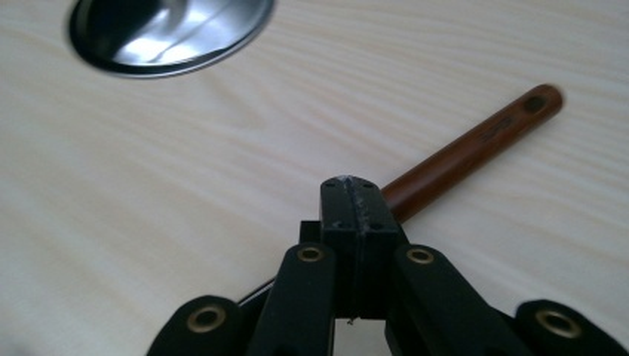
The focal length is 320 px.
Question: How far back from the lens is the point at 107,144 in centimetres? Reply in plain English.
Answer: I'd say 17.4 centimetres.

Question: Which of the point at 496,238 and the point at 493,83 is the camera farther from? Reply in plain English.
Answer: The point at 493,83, by depth.

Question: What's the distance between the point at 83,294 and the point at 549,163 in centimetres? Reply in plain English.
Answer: 22.2 centimetres or so.

